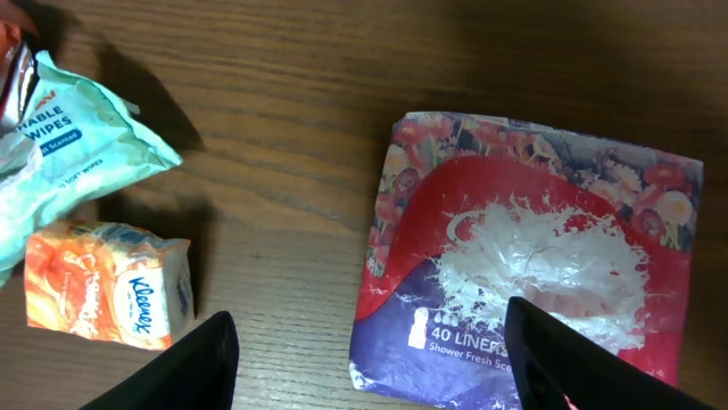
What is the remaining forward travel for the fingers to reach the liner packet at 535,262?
About 47mm, forward only.
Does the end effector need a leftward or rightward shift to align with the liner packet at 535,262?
The answer is right.
